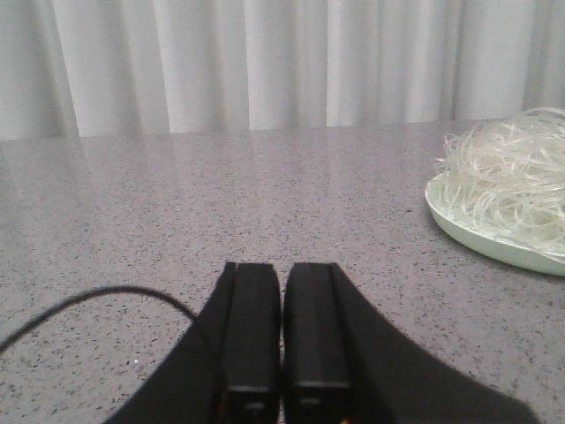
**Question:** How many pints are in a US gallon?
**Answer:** 8 pints

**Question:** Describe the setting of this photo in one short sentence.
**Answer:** It shows a speckled, greyish surface with a pale, ridged backdrop behind it.

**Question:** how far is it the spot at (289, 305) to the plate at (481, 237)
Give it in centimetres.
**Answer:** around 23.6 centimeters

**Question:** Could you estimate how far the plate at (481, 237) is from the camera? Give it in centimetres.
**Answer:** around 29.4 centimeters

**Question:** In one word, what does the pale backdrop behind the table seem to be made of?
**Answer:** Fabric

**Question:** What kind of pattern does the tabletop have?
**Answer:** Fine speckles

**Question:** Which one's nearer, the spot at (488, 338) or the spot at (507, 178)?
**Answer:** the spot at (488, 338)

